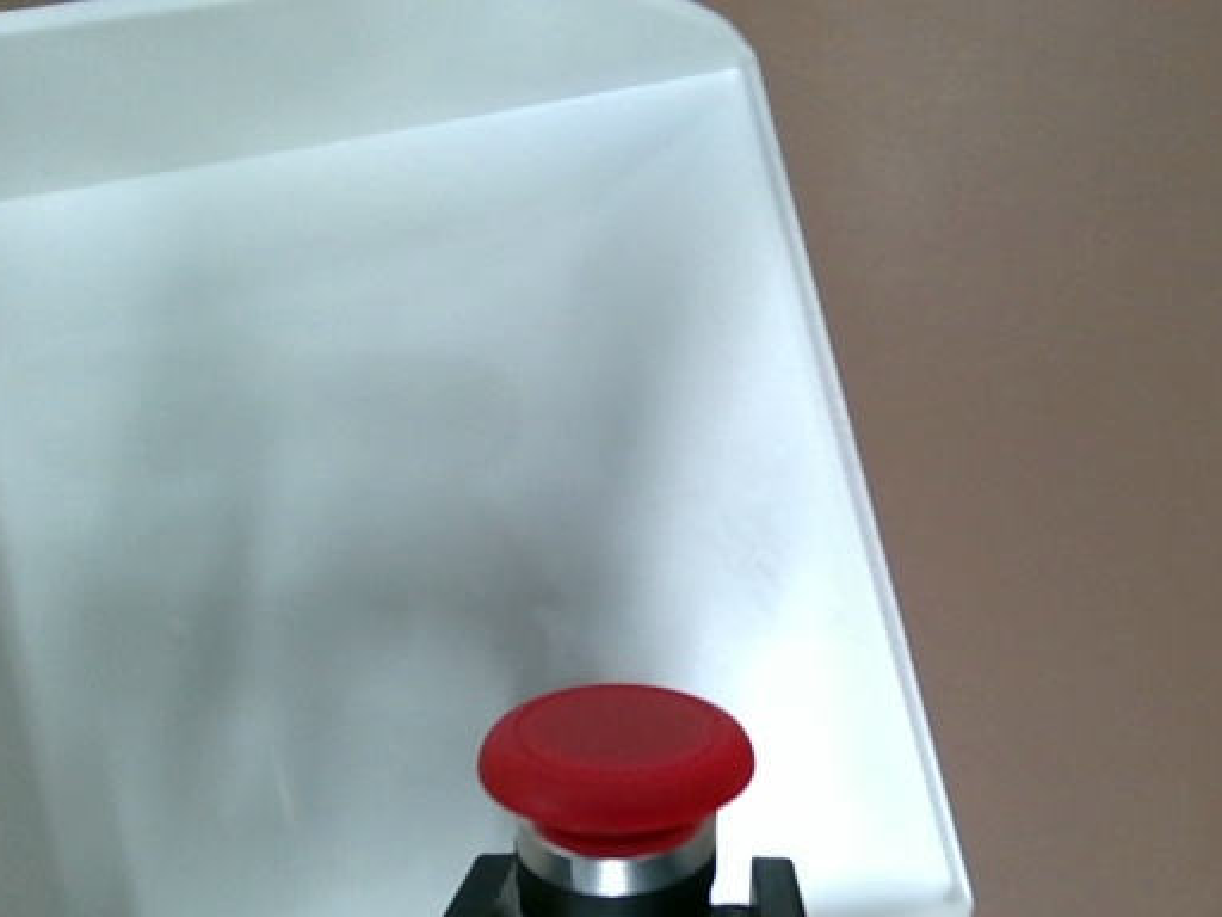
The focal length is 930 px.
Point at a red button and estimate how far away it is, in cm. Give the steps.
Location: (616, 770)
Edges: (480, 771), (753, 771)
Apparent span = 753 - 480 = 273 px
Physical span ≈ 3.8 cm
Distance = focal length × physical span / apparent span = 930 × 3.8 / 273 = 12.9 cm
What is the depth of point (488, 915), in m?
0.138
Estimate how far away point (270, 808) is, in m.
0.258
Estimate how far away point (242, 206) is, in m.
0.267
